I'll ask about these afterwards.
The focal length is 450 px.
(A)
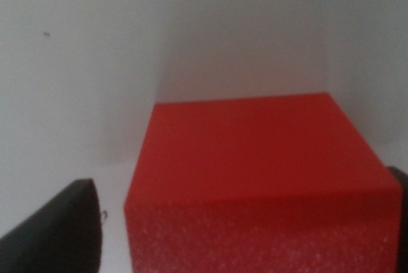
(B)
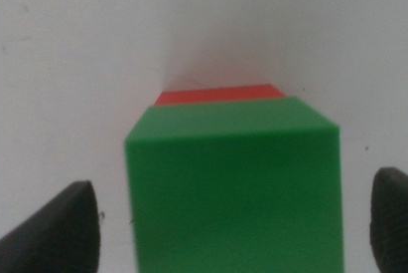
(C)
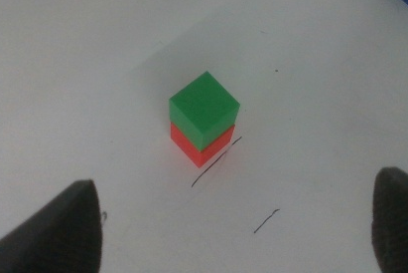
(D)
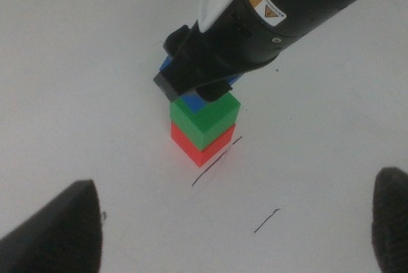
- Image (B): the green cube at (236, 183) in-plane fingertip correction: 1 mm to the left, 7 mm up
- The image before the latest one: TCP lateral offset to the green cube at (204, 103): 23 mm to the left
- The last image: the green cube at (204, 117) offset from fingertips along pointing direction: 273 mm
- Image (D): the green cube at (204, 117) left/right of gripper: Left
